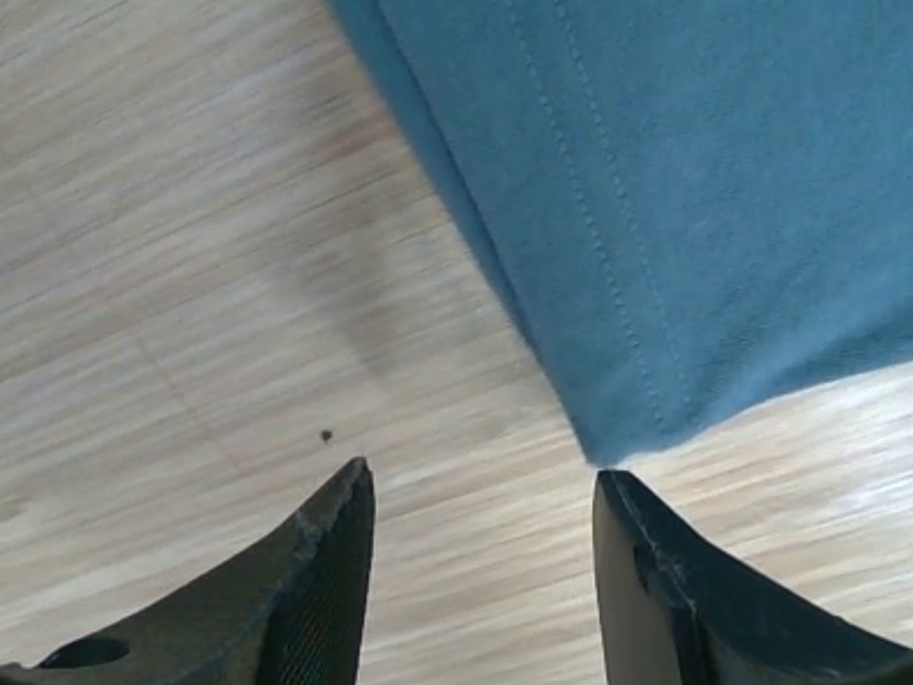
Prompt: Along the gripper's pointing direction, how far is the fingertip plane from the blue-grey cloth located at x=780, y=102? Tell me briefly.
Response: 30 millimetres forward.

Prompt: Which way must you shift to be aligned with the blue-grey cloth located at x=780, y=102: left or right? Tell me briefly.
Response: Hmm, right.

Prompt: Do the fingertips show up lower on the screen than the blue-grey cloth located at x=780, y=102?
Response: Yes.

